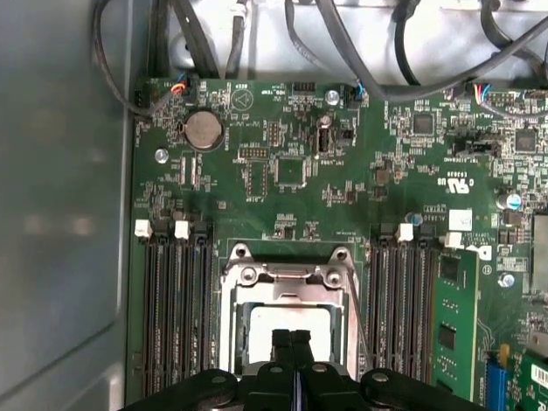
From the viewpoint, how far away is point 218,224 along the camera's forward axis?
19.4cm

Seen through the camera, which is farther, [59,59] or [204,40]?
[204,40]

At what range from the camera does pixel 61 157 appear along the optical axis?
13.3 centimetres

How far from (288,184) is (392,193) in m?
0.058

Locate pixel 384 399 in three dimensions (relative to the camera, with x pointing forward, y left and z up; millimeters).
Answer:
(100, -32, -57)

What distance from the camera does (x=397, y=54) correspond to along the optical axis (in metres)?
0.201

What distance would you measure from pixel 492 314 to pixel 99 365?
0.689 ft

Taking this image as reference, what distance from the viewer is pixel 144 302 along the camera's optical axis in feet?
0.627

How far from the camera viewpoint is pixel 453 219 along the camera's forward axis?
0.193 meters

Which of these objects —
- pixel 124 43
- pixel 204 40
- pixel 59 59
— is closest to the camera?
pixel 59 59

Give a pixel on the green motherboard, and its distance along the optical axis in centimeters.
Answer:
[283, 184], 19.4 centimeters

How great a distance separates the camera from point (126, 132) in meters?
0.189

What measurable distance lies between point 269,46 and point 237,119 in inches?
2.09

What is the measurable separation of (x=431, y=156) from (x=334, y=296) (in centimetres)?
9.5

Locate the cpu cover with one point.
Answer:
[287, 278]

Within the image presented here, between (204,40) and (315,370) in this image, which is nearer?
(315,370)

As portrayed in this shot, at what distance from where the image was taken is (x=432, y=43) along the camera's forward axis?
0.209 meters

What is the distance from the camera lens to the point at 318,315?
7.25 inches

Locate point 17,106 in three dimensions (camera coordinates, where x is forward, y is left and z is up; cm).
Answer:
(11.0, 8.2, 3.2)
